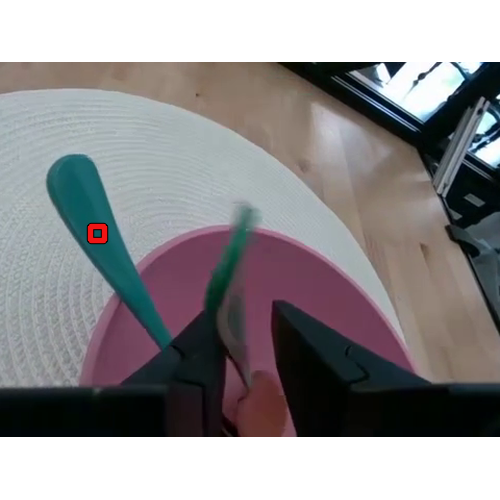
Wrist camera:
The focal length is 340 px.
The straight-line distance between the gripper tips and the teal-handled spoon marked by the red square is 5.2cm.
